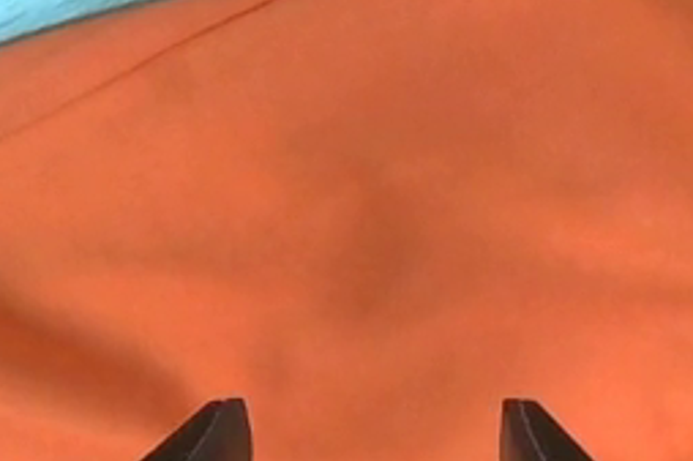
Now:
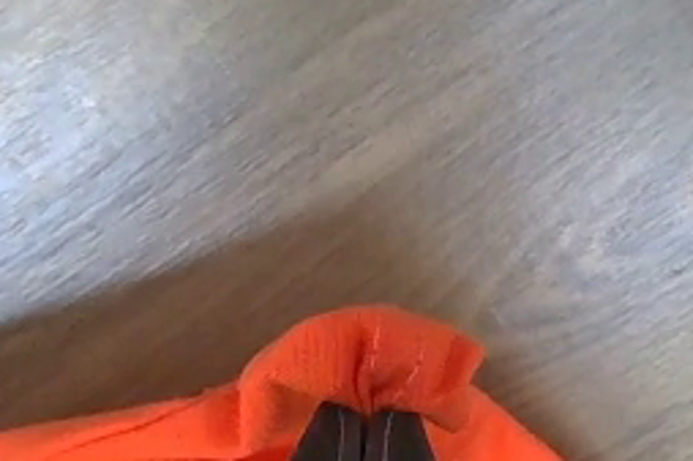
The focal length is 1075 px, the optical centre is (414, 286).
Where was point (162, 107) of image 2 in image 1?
out of view
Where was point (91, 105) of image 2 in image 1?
out of view
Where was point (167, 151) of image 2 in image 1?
out of view
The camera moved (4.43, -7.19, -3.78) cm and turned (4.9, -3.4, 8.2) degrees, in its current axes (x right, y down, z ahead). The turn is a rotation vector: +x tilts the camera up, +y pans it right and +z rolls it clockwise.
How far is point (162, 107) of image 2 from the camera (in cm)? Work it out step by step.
Same point in image 1: out of view, so can't triangulate
Estimated depth ≈ 19.4 cm
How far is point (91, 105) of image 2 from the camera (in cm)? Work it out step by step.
Same point in image 1: out of view, so can't triangulate
Estimated depth ≈ 19.3 cm
